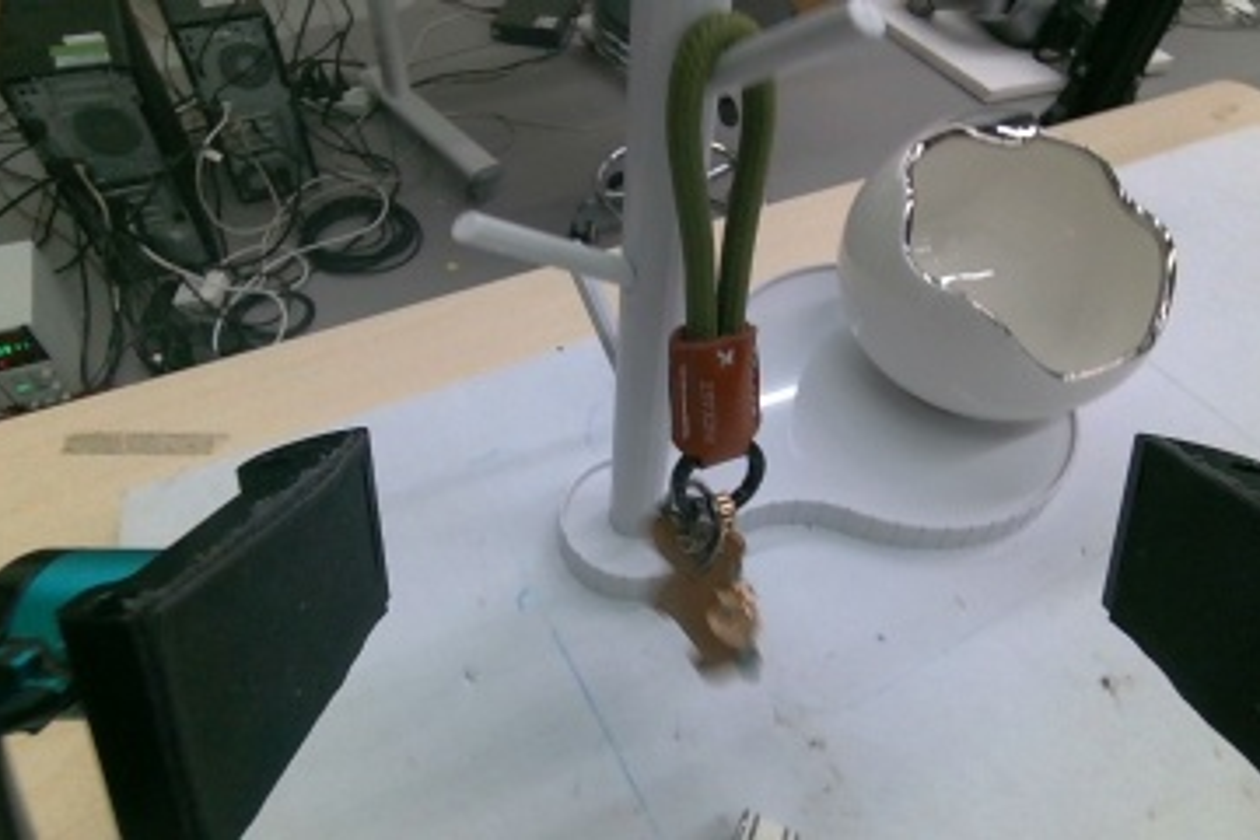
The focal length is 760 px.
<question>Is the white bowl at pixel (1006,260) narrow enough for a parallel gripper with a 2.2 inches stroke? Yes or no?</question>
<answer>No</answer>
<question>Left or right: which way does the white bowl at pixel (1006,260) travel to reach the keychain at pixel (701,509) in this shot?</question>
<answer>Left</answer>
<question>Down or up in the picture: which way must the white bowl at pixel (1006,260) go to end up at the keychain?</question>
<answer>Down</answer>
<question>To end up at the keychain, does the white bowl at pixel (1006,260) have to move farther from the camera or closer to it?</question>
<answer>Closer</answer>
